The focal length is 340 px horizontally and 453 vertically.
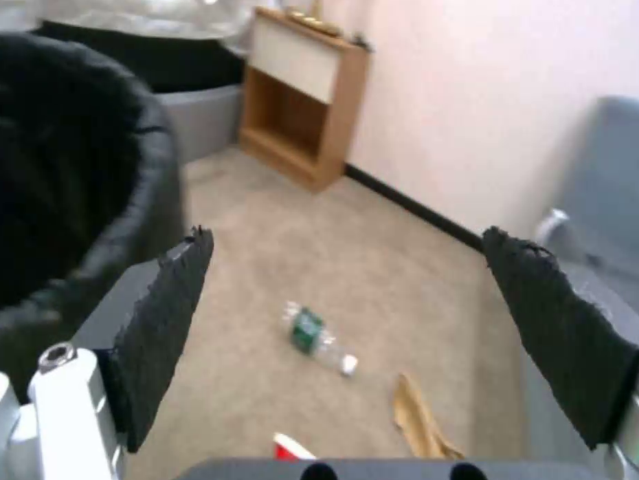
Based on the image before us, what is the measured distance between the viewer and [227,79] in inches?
53.44

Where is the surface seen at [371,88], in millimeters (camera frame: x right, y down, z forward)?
(231, -506, 1486)

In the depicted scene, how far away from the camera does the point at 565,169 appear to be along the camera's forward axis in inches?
48.45

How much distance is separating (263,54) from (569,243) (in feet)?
3.655

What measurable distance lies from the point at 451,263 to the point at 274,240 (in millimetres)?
691

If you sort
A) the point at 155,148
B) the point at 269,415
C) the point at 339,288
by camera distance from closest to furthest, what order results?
the point at 155,148 → the point at 269,415 → the point at 339,288

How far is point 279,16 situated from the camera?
48.48 inches

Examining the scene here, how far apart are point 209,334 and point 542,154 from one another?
1272 millimetres

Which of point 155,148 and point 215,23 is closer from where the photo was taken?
point 155,148

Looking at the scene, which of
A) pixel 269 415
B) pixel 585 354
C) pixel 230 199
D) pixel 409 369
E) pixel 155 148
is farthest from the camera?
pixel 230 199

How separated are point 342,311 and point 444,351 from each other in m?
0.288

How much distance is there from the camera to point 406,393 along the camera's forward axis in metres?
0.686

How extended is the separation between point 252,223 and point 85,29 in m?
0.562

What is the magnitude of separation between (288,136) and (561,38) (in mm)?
1080

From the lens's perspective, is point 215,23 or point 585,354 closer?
point 585,354

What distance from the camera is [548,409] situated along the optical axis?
0.648 metres

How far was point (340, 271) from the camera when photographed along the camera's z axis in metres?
1.015

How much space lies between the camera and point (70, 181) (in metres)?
0.343

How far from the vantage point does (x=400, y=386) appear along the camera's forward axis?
2.306ft

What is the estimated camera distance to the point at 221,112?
1.321 m

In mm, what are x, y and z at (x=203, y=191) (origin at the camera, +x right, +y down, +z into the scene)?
(-386, -121, 1114)

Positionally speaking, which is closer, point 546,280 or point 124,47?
point 546,280

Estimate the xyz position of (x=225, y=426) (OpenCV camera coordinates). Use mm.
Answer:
(-161, 240, 575)
